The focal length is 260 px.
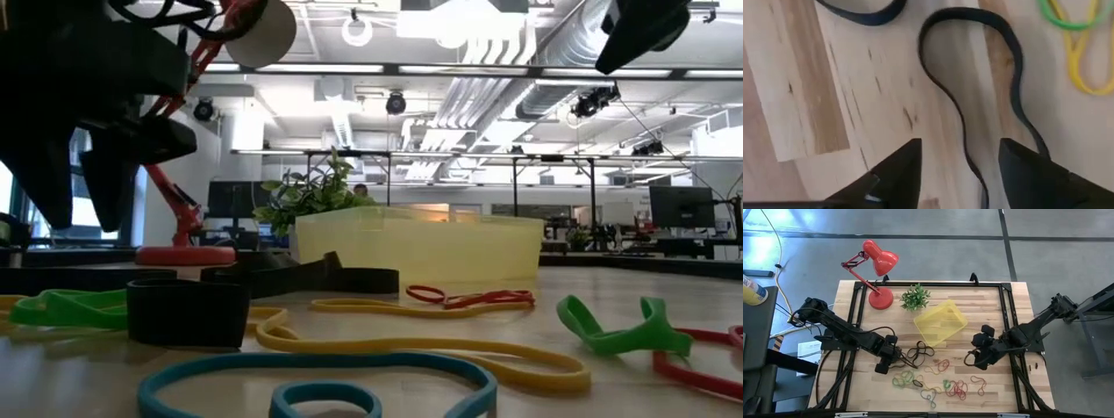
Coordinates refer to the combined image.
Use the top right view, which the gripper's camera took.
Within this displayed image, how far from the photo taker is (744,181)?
162 millimetres

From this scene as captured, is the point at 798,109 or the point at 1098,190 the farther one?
the point at 798,109

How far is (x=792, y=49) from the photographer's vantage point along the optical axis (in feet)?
0.491

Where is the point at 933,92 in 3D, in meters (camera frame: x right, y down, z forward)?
(0.003, -0.007, 0.149)

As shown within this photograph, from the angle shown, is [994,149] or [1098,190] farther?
[994,149]

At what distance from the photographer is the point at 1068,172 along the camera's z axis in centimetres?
7.2

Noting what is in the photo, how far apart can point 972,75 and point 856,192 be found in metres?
0.102

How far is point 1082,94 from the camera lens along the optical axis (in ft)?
0.476

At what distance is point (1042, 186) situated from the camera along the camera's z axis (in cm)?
6.9

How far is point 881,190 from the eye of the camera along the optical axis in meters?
0.064

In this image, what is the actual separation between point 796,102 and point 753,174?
0.054 metres

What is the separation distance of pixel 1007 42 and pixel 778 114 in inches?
5.45

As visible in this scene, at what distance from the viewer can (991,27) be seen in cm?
14.3

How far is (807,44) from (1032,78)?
0.424 ft

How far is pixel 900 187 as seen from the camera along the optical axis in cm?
6.9

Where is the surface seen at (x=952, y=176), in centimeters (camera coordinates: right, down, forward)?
(1.5, 4.4, 15.6)

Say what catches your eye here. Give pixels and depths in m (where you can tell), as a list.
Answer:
- long black rubber band [964,81]
- wooden tabletop [780,81]: 0.152 m
